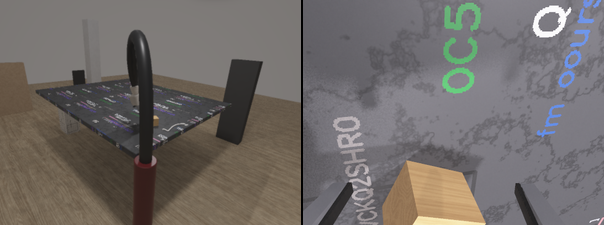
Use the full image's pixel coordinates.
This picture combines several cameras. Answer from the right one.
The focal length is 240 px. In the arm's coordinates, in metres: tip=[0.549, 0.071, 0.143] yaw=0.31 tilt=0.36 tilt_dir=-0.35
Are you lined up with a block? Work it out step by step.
Block: pixel (429, 216)
Going straight down, the gripper lands at: (412, 119)
Offset right in the picture ≈ -0.001 m
Offset up in the picture ≈ -0.034 m
Picture right, in the arm's axes = (cos(yaw), sin(yaw)) = (cos(0.31), sin(0.31)) = (0.952, 0.305)
Picture up, in the arm's axes = (-sin(yaw), cos(yaw)) = (-0.305, 0.952)
Move = offset right × picture right + offset up × picture up = -0.001 × (0.952, 0.305) + (-0.034) × (-0.305, 0.952) = (0.009, -0.033) m
New position = tip + move = (0.549, 0.071) + (0.009, -0.033) = (0.558, 0.038) m
Distance to move = √(0.009² + (-0.033)²) = 0.034 m
Lined up (within 0.02 m)? 0.034 ≥ 0.02, so no
